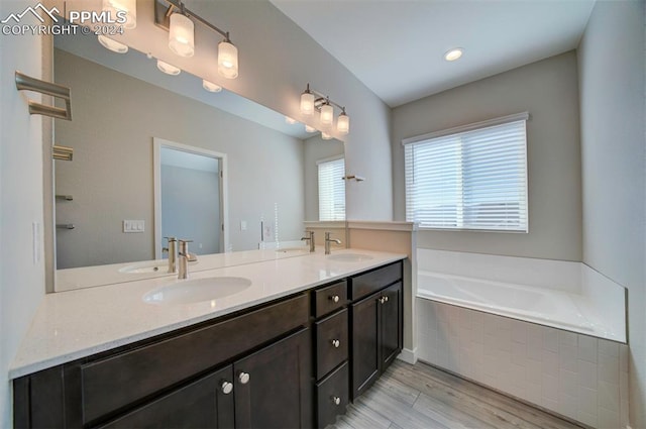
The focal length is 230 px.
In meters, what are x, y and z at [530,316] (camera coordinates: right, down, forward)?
(1.37, 0.67, 1.55)

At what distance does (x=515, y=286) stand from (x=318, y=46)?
9.43 ft

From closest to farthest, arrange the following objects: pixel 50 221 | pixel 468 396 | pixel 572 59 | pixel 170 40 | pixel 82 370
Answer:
pixel 82 370 → pixel 50 221 → pixel 170 40 → pixel 468 396 → pixel 572 59

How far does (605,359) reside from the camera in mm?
1283

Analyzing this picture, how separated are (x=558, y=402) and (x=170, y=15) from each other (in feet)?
9.85

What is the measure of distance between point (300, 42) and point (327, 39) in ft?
0.86

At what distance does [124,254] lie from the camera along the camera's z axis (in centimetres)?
106

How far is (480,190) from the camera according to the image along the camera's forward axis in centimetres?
249

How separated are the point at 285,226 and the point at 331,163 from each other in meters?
0.78

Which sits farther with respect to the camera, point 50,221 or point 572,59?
point 572,59

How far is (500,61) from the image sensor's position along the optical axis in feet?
7.27

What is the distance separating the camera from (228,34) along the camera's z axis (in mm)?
1373

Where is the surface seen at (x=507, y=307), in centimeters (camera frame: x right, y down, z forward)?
(151, 76, 192)

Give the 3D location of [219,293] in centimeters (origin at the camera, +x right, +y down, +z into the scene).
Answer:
(-51, 38, 115)

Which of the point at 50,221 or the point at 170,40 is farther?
the point at 170,40

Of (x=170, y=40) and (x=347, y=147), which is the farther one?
(x=347, y=147)

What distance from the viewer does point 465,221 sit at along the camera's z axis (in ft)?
8.47

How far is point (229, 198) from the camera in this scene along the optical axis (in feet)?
4.67

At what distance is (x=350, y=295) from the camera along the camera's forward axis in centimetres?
134

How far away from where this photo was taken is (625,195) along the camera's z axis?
1308 mm

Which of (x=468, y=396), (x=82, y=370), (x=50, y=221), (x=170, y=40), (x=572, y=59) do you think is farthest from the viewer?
(x=572, y=59)

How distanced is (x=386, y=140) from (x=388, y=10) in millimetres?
1452

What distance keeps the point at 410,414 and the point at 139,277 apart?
1.68 metres
